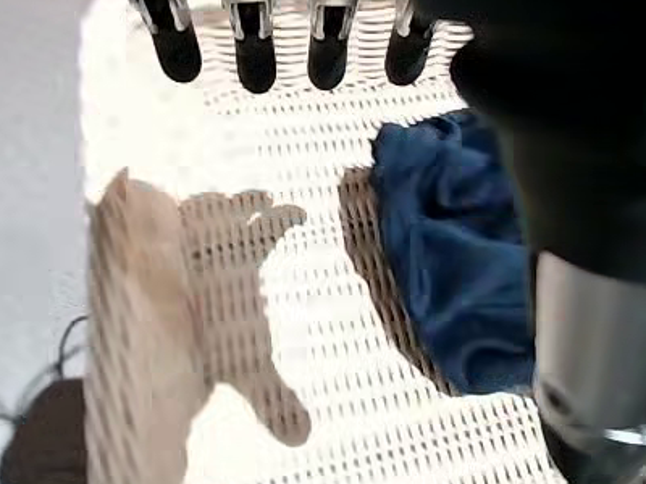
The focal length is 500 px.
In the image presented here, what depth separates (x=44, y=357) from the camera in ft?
1.758

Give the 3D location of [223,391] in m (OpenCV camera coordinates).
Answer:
(-0.047, 0.070, 0.236)

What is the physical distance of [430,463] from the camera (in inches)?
9.77

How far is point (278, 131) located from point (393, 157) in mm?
68

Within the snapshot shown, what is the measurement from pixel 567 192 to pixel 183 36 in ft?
0.377

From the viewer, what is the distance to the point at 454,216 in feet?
0.864

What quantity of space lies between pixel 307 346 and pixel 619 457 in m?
0.167

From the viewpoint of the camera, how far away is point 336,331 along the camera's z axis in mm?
257

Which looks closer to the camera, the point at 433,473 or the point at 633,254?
the point at 633,254

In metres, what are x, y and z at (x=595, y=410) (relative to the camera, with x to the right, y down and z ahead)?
(0.044, 0.027, 0.090)

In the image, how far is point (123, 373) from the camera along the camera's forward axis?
0.593 feet

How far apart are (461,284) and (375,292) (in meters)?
0.042

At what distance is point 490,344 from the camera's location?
0.808 feet

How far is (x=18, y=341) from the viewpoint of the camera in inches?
21.08

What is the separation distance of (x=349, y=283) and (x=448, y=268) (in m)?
0.049

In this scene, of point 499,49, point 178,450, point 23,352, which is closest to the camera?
point 499,49

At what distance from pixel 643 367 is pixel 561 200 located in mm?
31

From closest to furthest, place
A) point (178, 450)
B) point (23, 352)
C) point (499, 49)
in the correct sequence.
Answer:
1. point (499, 49)
2. point (178, 450)
3. point (23, 352)

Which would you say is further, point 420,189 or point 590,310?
point 420,189

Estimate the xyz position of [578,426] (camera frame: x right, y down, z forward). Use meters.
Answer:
(0.043, 0.032, 0.094)

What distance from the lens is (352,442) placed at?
0.243 meters

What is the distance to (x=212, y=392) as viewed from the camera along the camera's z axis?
9.22 inches
